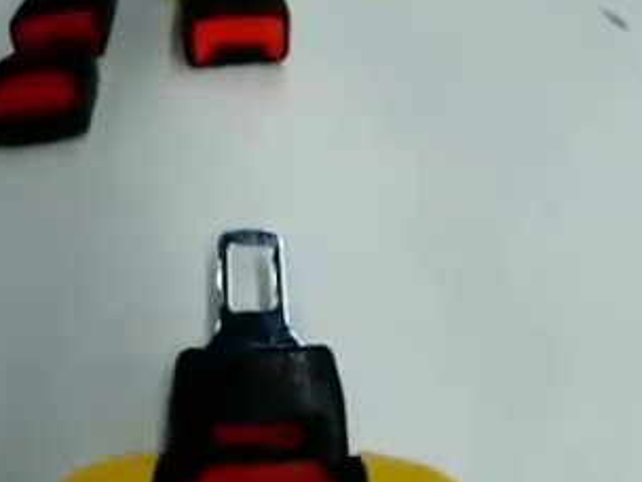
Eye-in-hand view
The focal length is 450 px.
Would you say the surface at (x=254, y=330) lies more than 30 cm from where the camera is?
No

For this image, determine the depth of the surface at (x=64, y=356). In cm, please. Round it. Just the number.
13

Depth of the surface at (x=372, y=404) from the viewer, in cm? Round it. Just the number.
14

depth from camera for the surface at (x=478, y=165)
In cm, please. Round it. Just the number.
20

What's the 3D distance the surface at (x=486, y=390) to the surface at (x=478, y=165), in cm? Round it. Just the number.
10

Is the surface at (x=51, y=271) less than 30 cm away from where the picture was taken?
Yes

